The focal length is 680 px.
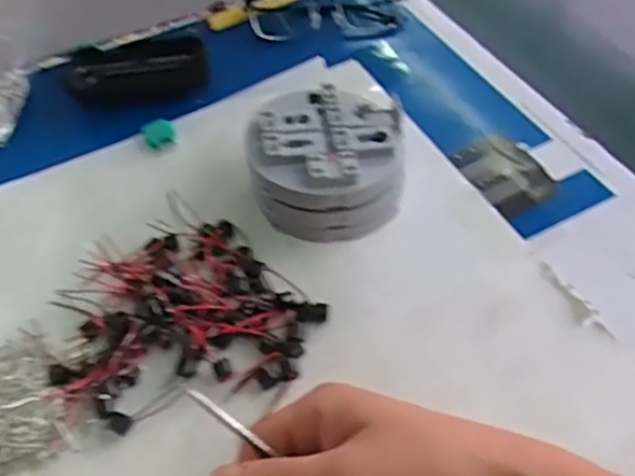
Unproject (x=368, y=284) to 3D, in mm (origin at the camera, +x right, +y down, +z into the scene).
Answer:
(32, 30, 435)

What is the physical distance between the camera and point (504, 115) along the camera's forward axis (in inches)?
21.52

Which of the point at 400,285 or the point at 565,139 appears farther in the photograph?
the point at 565,139

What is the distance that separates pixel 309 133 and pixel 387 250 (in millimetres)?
92

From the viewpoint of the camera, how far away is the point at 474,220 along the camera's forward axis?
46.3 centimetres

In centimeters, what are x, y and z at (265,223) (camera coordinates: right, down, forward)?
(-3.5, -1.0, 46.5)

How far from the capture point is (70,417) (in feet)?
1.228

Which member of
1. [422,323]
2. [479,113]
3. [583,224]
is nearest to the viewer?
[422,323]

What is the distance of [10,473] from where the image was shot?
14.10 inches

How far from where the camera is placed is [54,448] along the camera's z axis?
1.201ft

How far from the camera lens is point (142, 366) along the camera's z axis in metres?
0.400

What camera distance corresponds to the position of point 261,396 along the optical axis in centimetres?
39.0

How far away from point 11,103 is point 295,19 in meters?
0.253

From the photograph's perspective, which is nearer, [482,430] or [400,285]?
[482,430]

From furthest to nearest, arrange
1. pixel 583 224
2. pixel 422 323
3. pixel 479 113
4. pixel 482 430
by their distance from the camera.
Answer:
pixel 479 113 > pixel 583 224 > pixel 422 323 > pixel 482 430

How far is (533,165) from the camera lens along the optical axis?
0.490m

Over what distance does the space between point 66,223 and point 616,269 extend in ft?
1.198

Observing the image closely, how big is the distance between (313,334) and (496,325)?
0.112 metres

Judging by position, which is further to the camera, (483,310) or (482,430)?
(483,310)

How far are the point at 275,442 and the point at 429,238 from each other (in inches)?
7.69

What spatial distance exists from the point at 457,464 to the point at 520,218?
0.753 ft

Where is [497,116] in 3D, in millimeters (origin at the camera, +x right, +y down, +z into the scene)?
(145, -97, 553)

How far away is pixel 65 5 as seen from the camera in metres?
0.627
